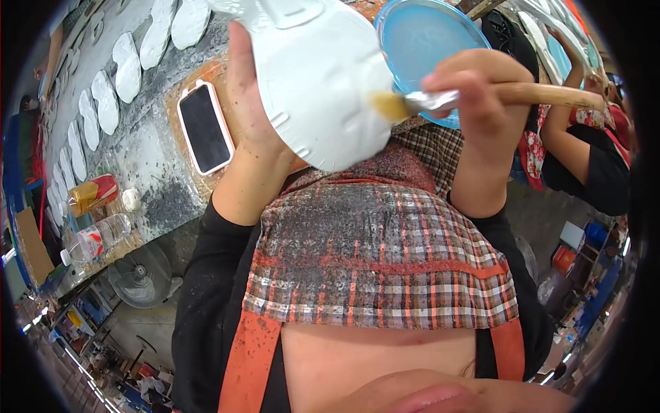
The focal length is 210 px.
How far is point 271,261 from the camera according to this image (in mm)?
178

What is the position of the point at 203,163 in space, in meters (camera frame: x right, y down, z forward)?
(-0.199, -0.068, 0.310)

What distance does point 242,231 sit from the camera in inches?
9.96

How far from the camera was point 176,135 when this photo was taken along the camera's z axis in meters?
0.31

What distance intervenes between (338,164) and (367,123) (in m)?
0.04

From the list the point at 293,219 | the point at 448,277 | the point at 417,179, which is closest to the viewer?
the point at 448,277

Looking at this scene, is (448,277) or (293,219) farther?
(293,219)

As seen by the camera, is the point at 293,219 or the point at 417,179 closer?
the point at 293,219

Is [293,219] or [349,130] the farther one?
[293,219]

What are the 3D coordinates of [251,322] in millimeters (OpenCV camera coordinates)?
(-57, 95, 144)

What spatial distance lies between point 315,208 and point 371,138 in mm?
87

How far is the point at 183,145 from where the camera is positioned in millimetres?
318

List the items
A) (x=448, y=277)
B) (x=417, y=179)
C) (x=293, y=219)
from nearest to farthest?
(x=448, y=277), (x=293, y=219), (x=417, y=179)

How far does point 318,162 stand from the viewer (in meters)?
0.17

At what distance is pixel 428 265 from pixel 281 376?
150 mm

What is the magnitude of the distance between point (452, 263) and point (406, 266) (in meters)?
0.04

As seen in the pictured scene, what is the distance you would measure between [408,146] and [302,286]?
38.6 cm

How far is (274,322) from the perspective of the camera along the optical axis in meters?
0.14

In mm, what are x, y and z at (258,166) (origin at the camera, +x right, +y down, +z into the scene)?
(-59, -34, 188)

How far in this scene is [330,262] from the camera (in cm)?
16.6

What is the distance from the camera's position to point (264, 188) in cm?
21.8

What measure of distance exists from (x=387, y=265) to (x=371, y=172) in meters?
0.18

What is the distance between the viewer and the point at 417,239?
18.0 cm
